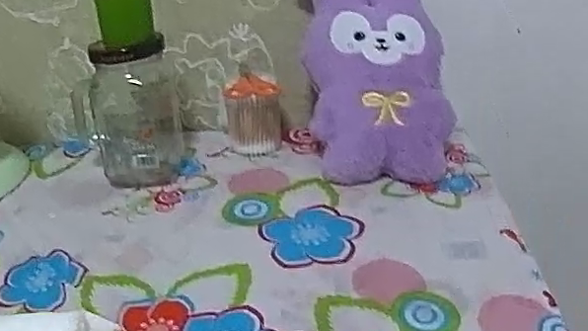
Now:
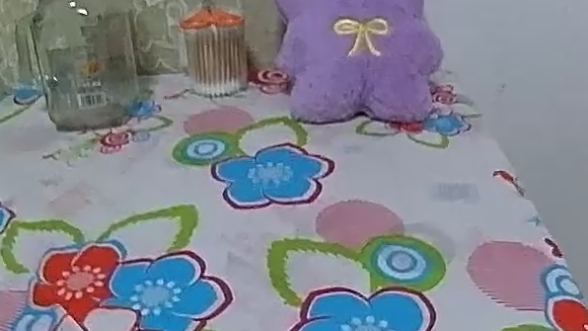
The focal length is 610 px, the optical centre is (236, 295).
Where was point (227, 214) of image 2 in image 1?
[276, 272]
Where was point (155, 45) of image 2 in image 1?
[195, 104]
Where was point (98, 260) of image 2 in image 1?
[170, 313]
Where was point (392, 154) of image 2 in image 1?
[413, 215]
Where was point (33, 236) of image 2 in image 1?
[107, 290]
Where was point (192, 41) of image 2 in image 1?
[234, 106]
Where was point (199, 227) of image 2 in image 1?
[254, 284]
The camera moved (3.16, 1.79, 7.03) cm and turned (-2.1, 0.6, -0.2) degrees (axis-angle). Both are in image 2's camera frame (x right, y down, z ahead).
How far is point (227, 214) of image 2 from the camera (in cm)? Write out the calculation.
Match in image 1: (276, 272)
Lens distortion: small
Corrected for the turn = (276, 272) rotated by (2.1, -0.6, 0.2) degrees = (270, 250)
Parallax in x = 270 − 227 = 43 px
Pixels from centre = 270 − 236 = 34 px
Depth = (focal length × move right − pixels from centre × move ahead) / parallax = (610 × 3.16 − 34 × 7.03) / 43 = (1927.6 − 239.02) / 43 = 1688.58 / 43 = 39.3 cm
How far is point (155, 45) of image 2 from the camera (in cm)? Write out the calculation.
Match in image 1: (195, 104)
Lens distortion: too large to triangulate
Estimated depth ≈ 60.3 cm
